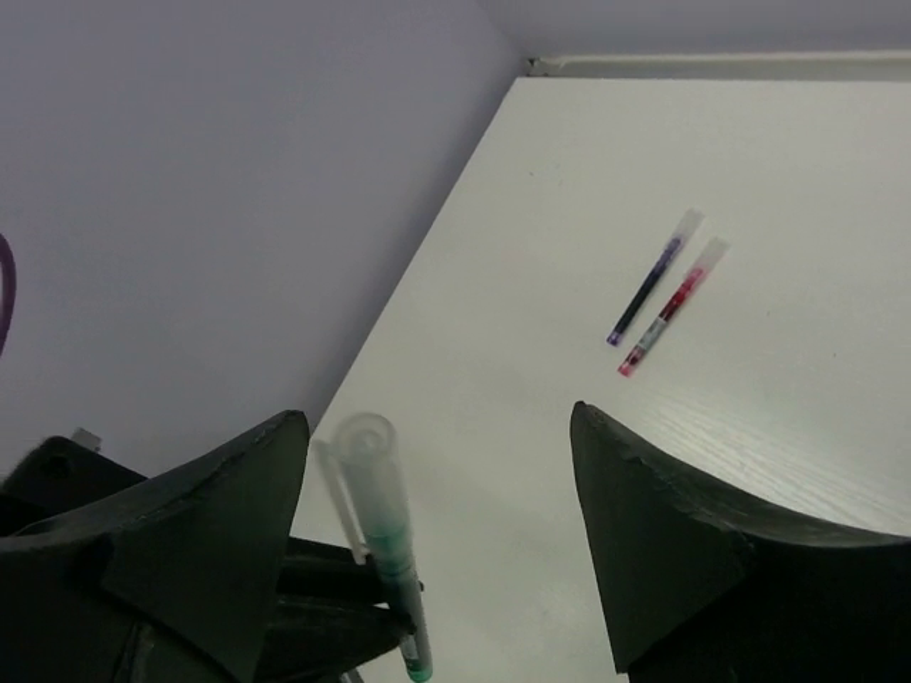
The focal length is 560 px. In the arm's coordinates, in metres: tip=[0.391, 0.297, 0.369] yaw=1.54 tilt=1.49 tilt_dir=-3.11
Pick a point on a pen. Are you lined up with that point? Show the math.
Pen: pixel (693, 216)
Going straight down, the gripper lands at: (774, 593)
Error right in the picture ≈ 0.031 m (measured in the arm's xy plane; from this camera angle, the point appears left of the landing spot)
Error up in the picture ≈ 0.306 m
Picture right, in the arm's axes = (cos(yaw), sin(yaw)) = (cos(1.54), sin(1.54)) = (0.031, 1.000)
Picture up, in the arm's axes = (-sin(yaw), cos(yaw)) = (-1.000, 0.031)
Move = error right × picture right + error up × picture up = 0.031 × (0.031, 1.000) + 0.306 × (-1.000, 0.031) = (-0.305, 0.040) m
Target = tip + move = (0.391, 0.297) + (-0.305, 0.040) = (0.086, 0.337) m
Distance to move = √((-0.305)² + 0.040²) = 0.308 m
Lined up (within 0.02 m)? 0.308 ≥ 0.02, so no
